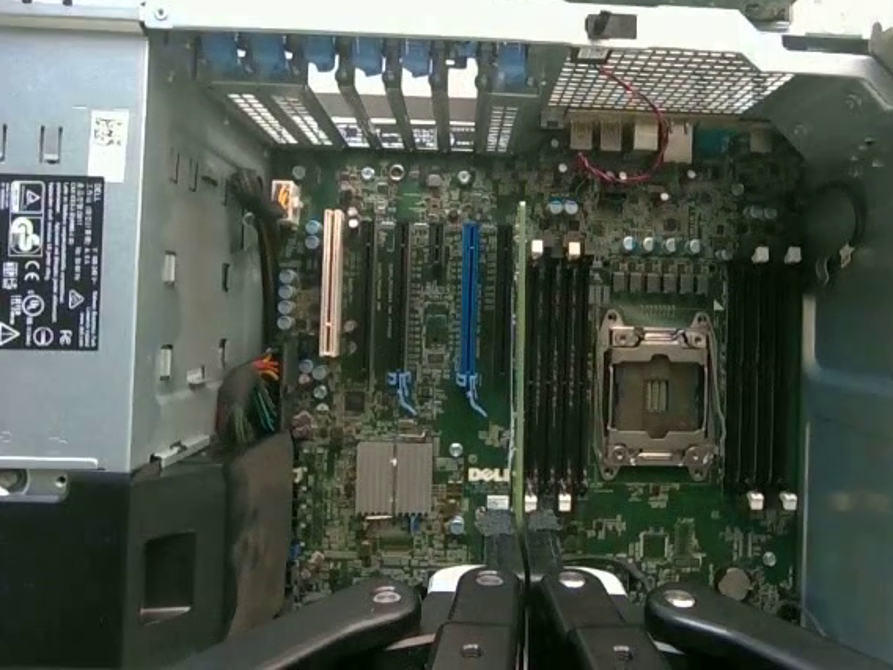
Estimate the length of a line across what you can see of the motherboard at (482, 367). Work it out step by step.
Physical span ≈ 30.7 cm
Opposite edges: (285, 367), (791, 367)
Span in the image = 791 - 285 = 506 px
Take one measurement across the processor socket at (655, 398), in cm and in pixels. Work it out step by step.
Physical span ≈ 8.4 cm
Opposite edges: (654, 465), (657, 327)
Span in the image = √((657 - 654)² + (465 - 327)²) = 138 px
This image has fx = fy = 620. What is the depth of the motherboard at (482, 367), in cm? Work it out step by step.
Distance from the camera = focal length × physical span / span in the image = 620 × 30.7 / 506 = 37.6 cm
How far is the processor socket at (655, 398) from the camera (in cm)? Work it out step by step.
Distance from the camera = focal length × physical span / span in the image = 620 × 8.4 / 138 = 37.7 cm
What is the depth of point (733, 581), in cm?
37.5
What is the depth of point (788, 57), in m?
0.250
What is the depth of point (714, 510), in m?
0.379
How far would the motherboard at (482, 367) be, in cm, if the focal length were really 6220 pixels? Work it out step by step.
Distance from the camera = focal length × physical span / span in the image = 6220 × 30.7 / 506 = 377.4 cm
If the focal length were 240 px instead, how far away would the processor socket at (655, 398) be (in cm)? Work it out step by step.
Distance from the camera = focal length × physical span / span in the image = 240 × 8.4 / 138 = 14.6 cm
